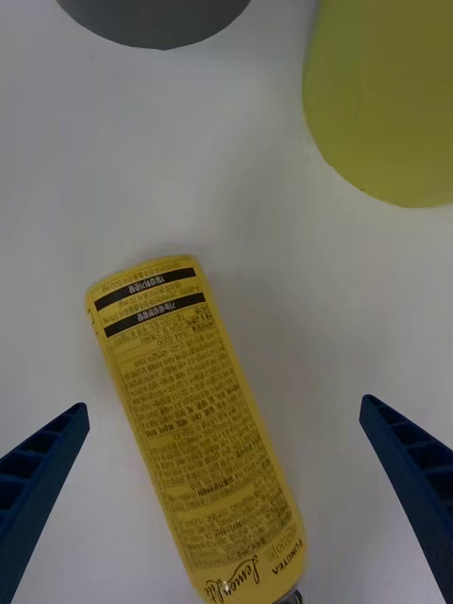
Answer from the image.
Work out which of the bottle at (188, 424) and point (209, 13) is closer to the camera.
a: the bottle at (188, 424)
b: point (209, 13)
a

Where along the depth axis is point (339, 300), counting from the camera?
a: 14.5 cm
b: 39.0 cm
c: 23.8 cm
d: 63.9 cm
c

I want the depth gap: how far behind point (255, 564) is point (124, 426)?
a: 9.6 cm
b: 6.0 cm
b

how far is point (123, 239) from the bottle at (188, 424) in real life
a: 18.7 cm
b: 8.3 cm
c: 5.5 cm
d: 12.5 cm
d

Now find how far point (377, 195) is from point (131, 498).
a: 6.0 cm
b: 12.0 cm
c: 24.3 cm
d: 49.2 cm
c

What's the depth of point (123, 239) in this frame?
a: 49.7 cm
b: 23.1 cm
b

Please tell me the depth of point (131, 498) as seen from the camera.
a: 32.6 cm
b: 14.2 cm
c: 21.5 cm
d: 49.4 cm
c

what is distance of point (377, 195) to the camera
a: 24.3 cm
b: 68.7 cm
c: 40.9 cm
a

